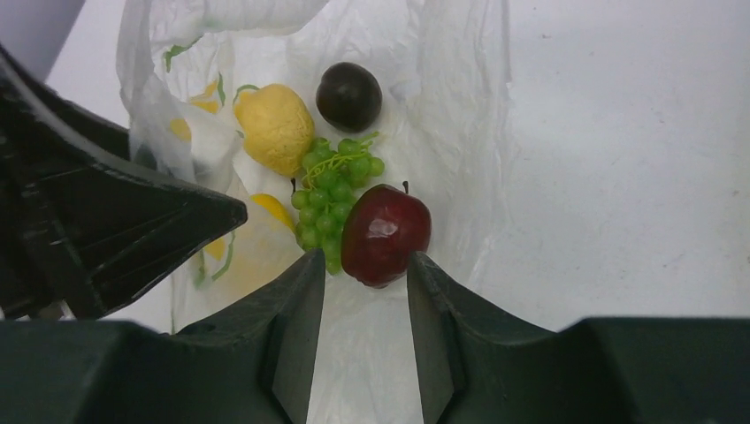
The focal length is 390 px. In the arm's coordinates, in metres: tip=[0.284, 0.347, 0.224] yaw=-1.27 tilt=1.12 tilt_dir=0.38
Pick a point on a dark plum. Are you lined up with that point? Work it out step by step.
Dark plum: pixel (349, 96)
Where the gripper would land if it went straight down: (405, 286)
Gap right in the picture ~ -0.044 m
Gap up in the picture ~ 0.170 m
Picture right, in the arm's axes = (cos(yaw), sin(yaw)) = (cos(-1.27), sin(-1.27)) = (0.296, -0.955)
Picture up, in the arm's axes = (-sin(yaw), cos(yaw)) = (0.955, 0.296)
Move = gap right * picture right + gap up * picture up = -0.044 * (0.296, -0.955) + 0.170 * (0.955, 0.296) = (0.149, 0.092) m
Goal = tip + move = (0.284, 0.347) + (0.149, 0.092) = (0.433, 0.439) m
Distance to move = sqrt(0.149**2 + 0.092**2) = 0.175 m
Lined up (within 0.02 m)? 0.175 >= 0.02, so no
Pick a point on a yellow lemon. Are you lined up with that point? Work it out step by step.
Yellow lemon: pixel (275, 128)
Where the gripper would land if it went straight down: (405, 286)
Gap right in the picture ~ -0.107 m
Gap up in the picture ~ 0.135 m
Picture right, in the arm's axes = (cos(yaw), sin(yaw)) = (cos(-1.27), sin(-1.27)) = (0.296, -0.955)
Picture up, in the arm's axes = (-sin(yaw), cos(yaw)) = (0.955, 0.296)
Move = gap right * picture right + gap up * picture up = -0.107 * (0.296, -0.955) + 0.135 * (0.955, 0.296) = (0.097, 0.142) m
Goal = tip + move = (0.284, 0.347) + (0.097, 0.142) = (0.381, 0.489) m
Distance to move = sqrt(0.097**2 + 0.142**2) = 0.172 m
Lined up (within 0.02 m)? 0.172 >= 0.02, so no
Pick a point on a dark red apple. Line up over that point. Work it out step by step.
Dark red apple: pixel (386, 231)
Where the gripper would land if it went straight down: (405, 286)
Gap right in the picture ~ -0.009 m
Gap up in the picture ~ 0.038 m
Picture right, in the arm's axes = (cos(yaw), sin(yaw)) = (cos(-1.27), sin(-1.27)) = (0.296, -0.955)
Picture up, in the arm's axes = (-sin(yaw), cos(yaw)) = (0.955, 0.296)
Move = gap right * picture right + gap up * picture up = -0.009 * (0.296, -0.955) + 0.038 * (0.955, 0.296) = (0.034, 0.020) m
Goal = tip + move = (0.284, 0.347) + (0.034, 0.020) = (0.318, 0.367) m
Distance to move = sqrt(0.034**2 + 0.020**2) = 0.039 m
Lined up already (within 0.02 m)? 0.039 >= 0.02, so no
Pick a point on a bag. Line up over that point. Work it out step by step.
Bag: pixel (461, 106)
Where the gripper would land if it went straight down: (405, 286)
Gap right in the picture ~ 0.060 m
Gap up in the picture ~ 0.178 m
Picture right, in the arm's axes = (cos(yaw), sin(yaw)) = (cos(-1.27), sin(-1.27)) = (0.296, -0.955)
Picture up, in the arm's axes = (-sin(yaw), cos(yaw)) = (0.955, 0.296)
Move = gap right * picture right + gap up * picture up = 0.060 * (0.296, -0.955) + 0.178 * (0.955, 0.296) = (0.188, -0.005) m
Goal = tip + move = (0.284, 0.347) + (0.188, -0.005) = (0.472, 0.342) m
Distance to move = sqrt(0.188**2 + (-0.005)**2) = 0.188 m
Lined up already (within 0.02 m)? 0.188 >= 0.02, so no
